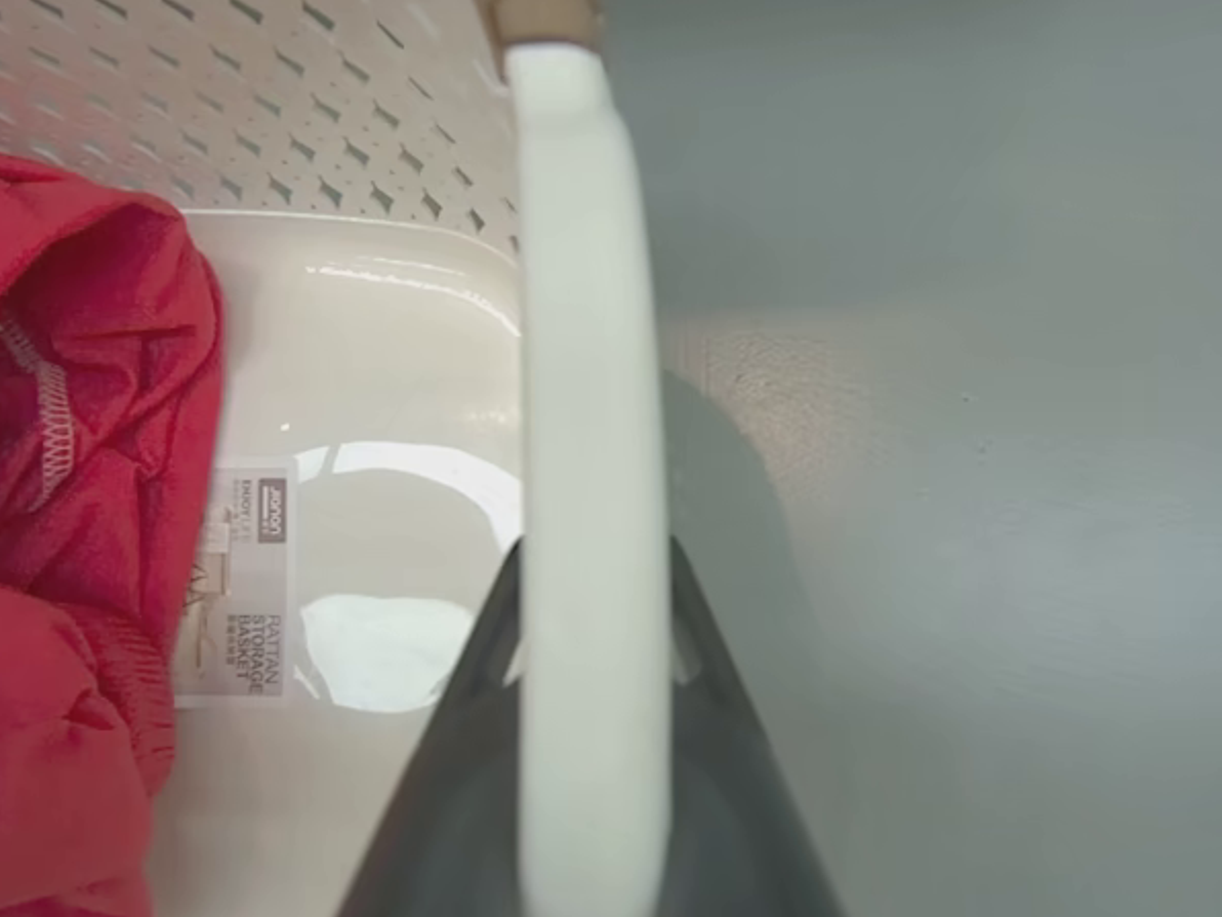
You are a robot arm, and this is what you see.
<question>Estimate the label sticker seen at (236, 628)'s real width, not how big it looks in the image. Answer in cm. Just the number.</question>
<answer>2.3</answer>
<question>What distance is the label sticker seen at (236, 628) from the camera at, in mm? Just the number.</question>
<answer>229</answer>
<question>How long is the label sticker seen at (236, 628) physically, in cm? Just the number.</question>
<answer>5.5</answer>
